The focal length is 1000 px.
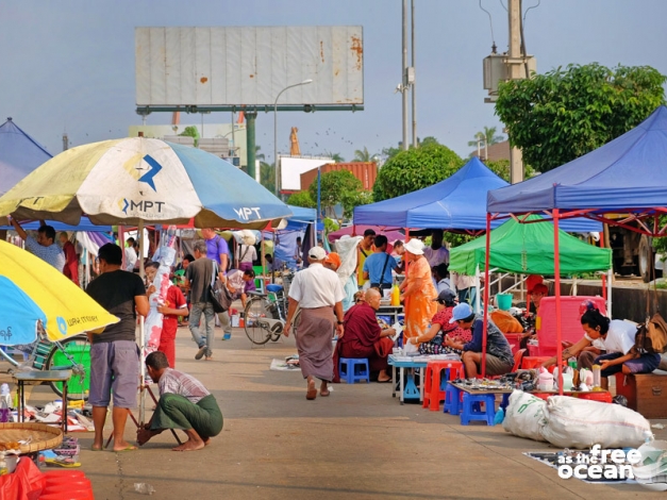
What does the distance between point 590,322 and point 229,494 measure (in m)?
5.78

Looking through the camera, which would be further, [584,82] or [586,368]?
[584,82]

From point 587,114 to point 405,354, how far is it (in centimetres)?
958

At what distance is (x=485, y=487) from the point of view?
771 cm

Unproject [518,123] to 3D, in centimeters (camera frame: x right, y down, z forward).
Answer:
(393, -268, 2120)

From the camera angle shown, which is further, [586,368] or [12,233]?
[12,233]

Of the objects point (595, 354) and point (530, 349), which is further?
point (530, 349)

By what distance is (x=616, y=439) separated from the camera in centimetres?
901

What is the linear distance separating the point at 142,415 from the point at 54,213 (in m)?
2.17

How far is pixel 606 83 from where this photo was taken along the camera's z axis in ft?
66.8

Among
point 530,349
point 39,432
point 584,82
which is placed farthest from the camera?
point 584,82

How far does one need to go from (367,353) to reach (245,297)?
426 inches

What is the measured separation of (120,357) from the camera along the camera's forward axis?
29.7 ft

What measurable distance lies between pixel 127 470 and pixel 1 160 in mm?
6739

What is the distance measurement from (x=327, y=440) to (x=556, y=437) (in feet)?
7.22

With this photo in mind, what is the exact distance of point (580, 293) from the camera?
22065 millimetres

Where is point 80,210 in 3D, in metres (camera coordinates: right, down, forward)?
(-2.46, -0.39, 9.62)

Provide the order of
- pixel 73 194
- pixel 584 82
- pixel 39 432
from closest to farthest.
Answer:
1. pixel 39 432
2. pixel 73 194
3. pixel 584 82

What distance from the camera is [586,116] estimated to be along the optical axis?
66.6 ft

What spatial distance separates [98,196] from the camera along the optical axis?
8661mm

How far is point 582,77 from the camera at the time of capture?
20.4m

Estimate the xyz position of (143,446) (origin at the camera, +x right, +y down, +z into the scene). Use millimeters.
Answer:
(-1818, 1874, 9470)

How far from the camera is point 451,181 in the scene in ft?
62.5
